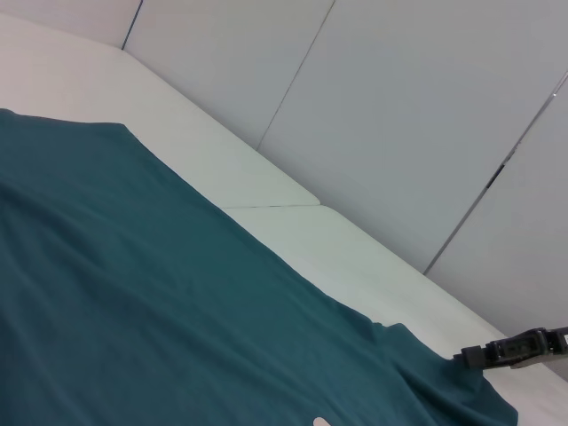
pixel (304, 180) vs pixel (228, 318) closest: Pixel (228, 318).
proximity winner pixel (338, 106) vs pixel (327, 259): Pixel (327, 259).
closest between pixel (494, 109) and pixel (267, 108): Pixel (494, 109).
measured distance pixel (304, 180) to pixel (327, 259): 0.31 meters.
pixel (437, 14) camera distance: 0.85 meters.
